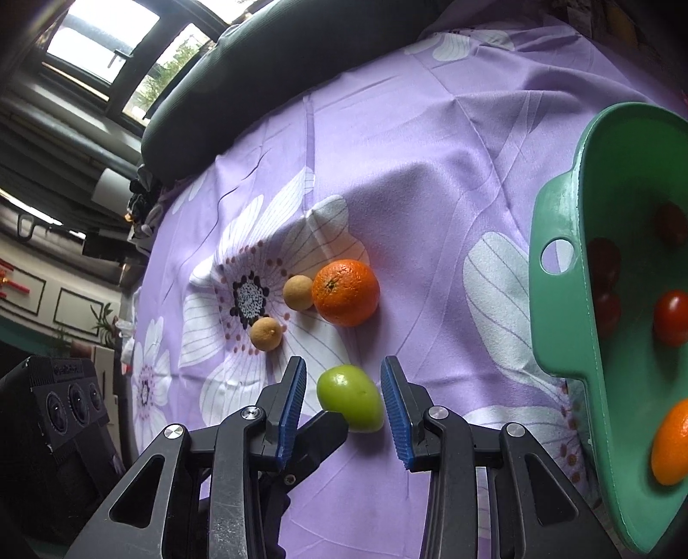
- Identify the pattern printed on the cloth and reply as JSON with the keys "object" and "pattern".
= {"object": "cloth", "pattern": "large white flowers"}
- So how far away from us is the small green fruit located at (x=350, y=397) in this picture? In mm, please. Number only.
= 133
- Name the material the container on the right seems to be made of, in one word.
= Plastic
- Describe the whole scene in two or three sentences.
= A gripper with two dark jaws reaches toward a shiny green oval fruit on a purple cloth, with an orange and two small tan round objects lying just beyond it. To the right is a green container holding several red round items and an orange-coloured one. A dark padded bolster and windows are visible in the background.
- Between the purple flowered cloth located at (x=430, y=172) and point (x=479, y=432), what's the distance? In mm, please. Number only.
= 146
- How far away does the green plastic bowl located at (x=554, y=301) sit from the point where this was shot? In mm, please. Number only.
= 59
